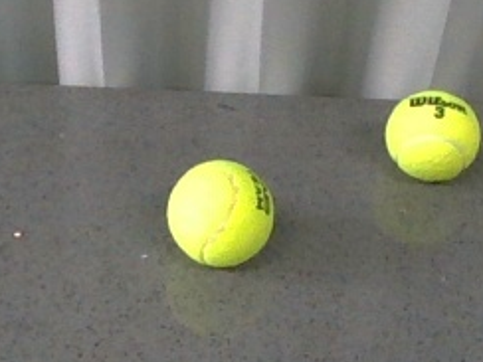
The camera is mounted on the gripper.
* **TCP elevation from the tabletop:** 27.0 cm
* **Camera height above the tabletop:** 34.0 cm
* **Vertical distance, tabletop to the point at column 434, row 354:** 0.0 cm
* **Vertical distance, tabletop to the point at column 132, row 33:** 5.0 cm
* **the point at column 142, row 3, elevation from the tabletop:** 7.6 cm
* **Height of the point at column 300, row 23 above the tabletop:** 6.7 cm
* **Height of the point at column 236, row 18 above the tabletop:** 7.0 cm
